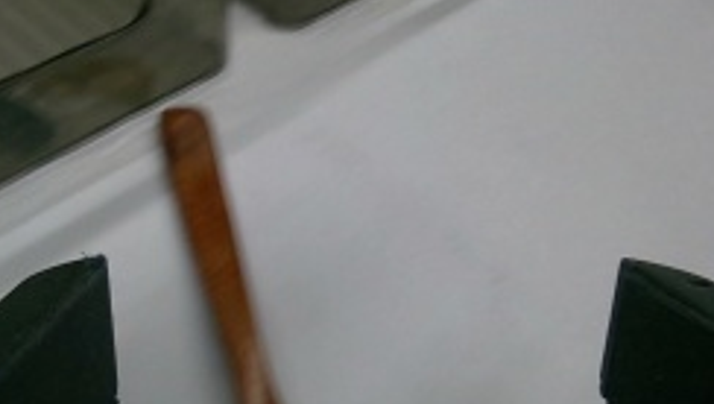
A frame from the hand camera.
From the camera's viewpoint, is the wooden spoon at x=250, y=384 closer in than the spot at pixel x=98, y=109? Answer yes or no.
yes
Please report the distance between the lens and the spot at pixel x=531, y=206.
20.0 centimetres
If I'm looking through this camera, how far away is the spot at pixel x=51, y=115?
17.3 centimetres
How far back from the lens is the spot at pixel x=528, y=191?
20.5 centimetres
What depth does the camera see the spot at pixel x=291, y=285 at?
16.7 centimetres
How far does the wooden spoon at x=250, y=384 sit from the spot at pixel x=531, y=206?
10.6 centimetres
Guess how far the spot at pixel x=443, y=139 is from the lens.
21.5 centimetres
